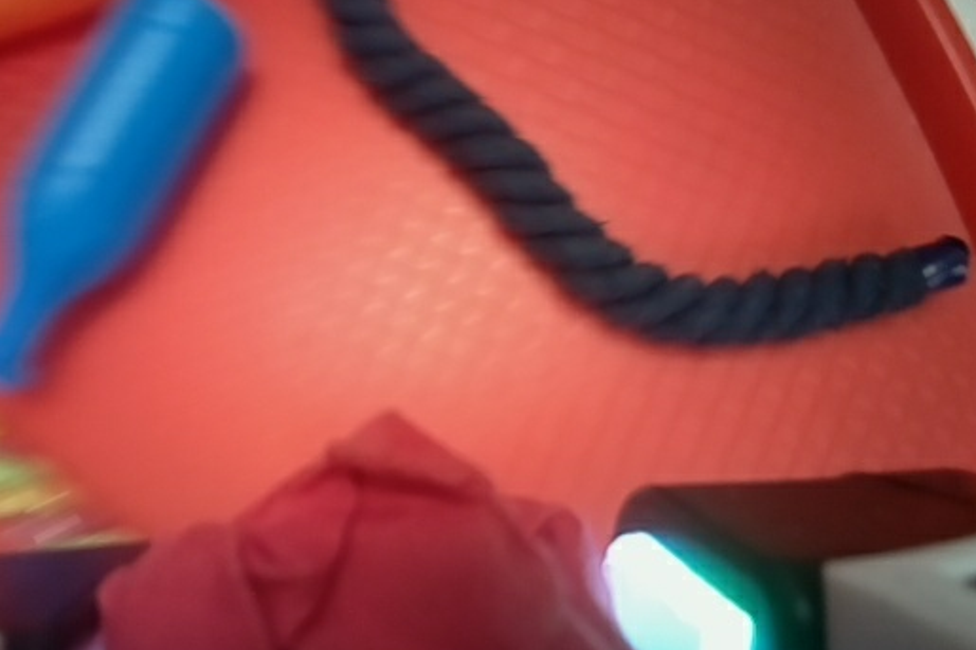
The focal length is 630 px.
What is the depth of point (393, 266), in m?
0.168
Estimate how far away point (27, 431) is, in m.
0.168
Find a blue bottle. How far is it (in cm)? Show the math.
Pixel: (105, 169)
Edge pixels: (30, 156), (153, 227)
Span in the image = √((153 − 30)² + (227 − 156)²) = 142 px
True span ≈ 3.4 cm
Depth = focal length × true span / span in the image = 630 × 3.4 / 142 = 15.1 cm
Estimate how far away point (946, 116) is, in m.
0.163
